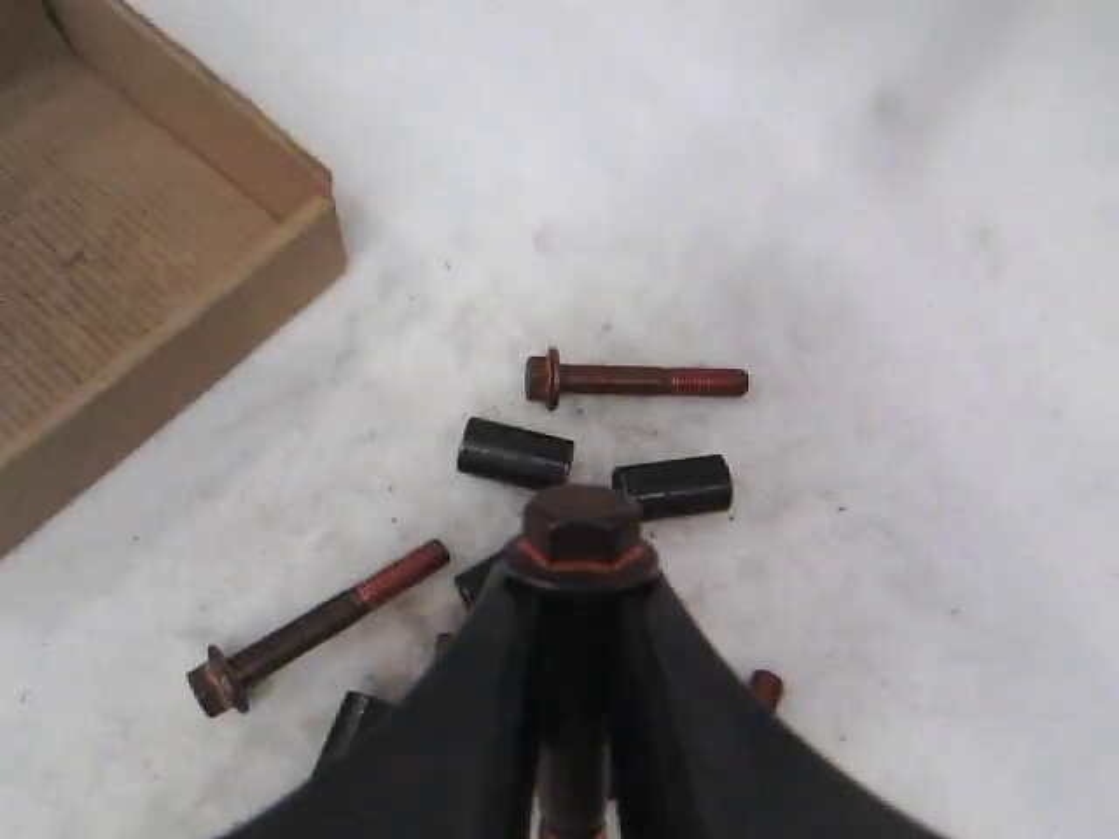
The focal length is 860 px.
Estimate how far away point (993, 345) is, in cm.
33.6
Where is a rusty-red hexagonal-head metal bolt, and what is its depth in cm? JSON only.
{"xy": [581, 525], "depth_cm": 10.4}
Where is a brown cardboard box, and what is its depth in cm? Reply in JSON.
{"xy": [175, 374], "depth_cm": 26.1}
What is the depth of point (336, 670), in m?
0.252
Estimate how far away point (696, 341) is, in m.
0.322
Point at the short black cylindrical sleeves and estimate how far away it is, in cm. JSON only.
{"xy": [513, 453], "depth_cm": 27.6}
